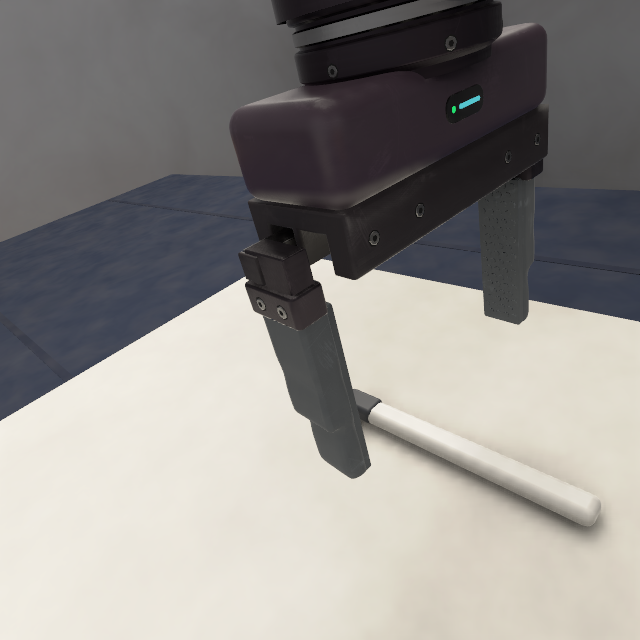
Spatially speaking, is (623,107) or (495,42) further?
(623,107)

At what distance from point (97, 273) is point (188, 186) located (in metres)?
0.405

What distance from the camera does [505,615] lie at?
183 millimetres

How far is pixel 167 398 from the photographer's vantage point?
1.164ft

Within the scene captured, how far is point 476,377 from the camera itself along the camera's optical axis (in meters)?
0.300

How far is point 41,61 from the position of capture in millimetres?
1579

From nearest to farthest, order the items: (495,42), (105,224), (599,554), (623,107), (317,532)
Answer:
(495,42) → (599,554) → (317,532) → (105,224) → (623,107)

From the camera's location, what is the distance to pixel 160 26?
181.6 centimetres

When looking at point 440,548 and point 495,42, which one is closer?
point 495,42

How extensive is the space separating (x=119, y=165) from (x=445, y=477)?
6.268ft

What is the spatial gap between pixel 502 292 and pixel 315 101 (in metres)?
0.158

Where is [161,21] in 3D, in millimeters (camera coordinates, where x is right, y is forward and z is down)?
(-603, 1814, -1136)

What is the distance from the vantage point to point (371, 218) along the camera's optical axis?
131mm

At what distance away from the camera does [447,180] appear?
0.149 meters

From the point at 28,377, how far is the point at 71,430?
0.128m

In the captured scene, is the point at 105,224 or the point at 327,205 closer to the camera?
the point at 327,205

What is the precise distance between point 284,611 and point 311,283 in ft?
0.489

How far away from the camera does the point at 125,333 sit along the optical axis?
47.0cm

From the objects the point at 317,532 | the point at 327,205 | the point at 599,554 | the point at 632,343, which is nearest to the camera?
the point at 327,205

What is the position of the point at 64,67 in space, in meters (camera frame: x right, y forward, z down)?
(-0.873, 1.628, -0.862)

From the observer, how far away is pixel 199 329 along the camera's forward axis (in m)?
0.436

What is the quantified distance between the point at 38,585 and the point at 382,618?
0.575 ft

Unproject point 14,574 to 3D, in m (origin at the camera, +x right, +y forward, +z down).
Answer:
(-0.160, 0.250, 0.134)
